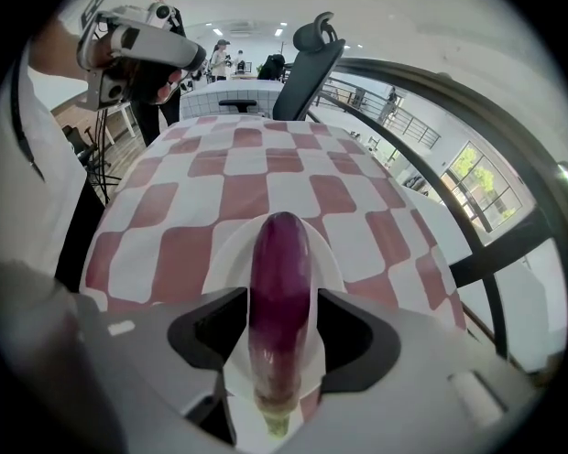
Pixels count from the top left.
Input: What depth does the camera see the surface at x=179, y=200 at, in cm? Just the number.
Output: 16.6
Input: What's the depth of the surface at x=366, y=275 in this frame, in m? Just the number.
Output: 0.147
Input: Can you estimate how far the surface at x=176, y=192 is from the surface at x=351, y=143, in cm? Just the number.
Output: 44.2
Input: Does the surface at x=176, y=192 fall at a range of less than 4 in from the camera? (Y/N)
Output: N.
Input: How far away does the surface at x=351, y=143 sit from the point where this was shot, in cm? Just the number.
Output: 34.7
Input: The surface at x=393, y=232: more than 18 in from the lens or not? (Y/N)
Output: N.
